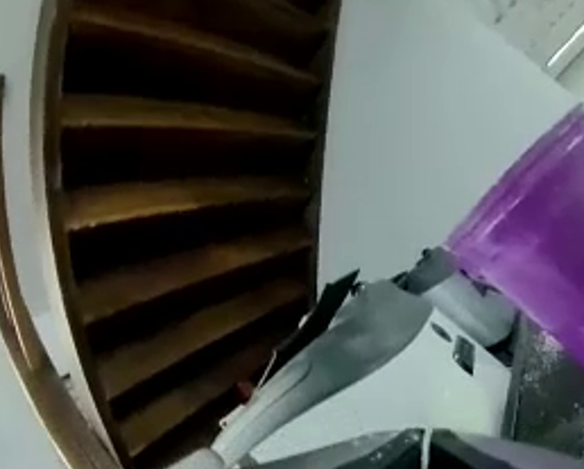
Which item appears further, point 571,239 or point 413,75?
point 413,75

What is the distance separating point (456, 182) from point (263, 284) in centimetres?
110.8

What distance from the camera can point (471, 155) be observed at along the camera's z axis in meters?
1.424

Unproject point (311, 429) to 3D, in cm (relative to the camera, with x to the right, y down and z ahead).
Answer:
(1.2, 26.6, 44.0)

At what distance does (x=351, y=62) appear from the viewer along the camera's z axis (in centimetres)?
166.5

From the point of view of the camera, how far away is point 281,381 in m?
0.523

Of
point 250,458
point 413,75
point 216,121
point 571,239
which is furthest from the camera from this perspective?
point 413,75

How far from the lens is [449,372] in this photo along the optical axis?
1.542ft

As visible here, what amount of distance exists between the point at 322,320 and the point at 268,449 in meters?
0.286

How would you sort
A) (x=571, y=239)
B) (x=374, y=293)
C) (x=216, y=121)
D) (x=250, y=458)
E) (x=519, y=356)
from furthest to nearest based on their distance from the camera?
(x=216, y=121) > (x=374, y=293) > (x=250, y=458) > (x=519, y=356) > (x=571, y=239)

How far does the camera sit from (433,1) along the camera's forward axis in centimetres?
143.8

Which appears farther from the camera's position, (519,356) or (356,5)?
(356,5)

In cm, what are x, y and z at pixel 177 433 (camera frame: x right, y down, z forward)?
(-57.0, 86.5, 148.1)

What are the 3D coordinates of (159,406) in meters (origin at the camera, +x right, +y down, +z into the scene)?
(-0.584, 0.678, 1.380)

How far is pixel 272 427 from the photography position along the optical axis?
0.476m

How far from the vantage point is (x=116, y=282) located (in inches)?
47.31

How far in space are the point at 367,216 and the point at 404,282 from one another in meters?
0.674

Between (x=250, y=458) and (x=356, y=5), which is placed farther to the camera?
(x=356, y=5)

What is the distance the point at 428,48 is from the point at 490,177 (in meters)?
0.706

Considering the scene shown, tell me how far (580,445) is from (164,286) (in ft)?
4.307

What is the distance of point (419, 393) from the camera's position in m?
0.426

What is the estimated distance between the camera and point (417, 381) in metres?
0.440

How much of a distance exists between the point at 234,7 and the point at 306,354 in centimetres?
132.9
